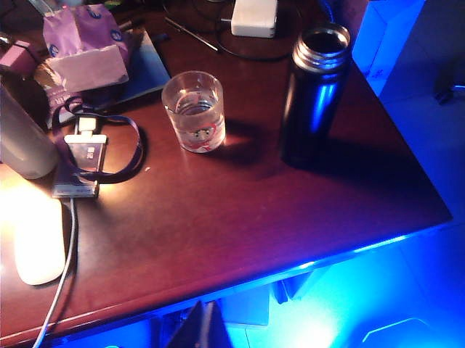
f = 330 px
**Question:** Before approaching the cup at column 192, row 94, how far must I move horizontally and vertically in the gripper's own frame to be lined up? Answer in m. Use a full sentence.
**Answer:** It's 0.057 m left and 0.043 m down in the gripper's frame.

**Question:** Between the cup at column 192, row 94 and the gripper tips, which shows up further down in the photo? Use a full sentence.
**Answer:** In the photo, the gripper tips appear further down.

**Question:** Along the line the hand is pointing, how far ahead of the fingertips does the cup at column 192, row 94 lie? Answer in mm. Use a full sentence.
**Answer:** The approach-axis offset between the TCP and the cup at column 192, row 94 is 385 mm.

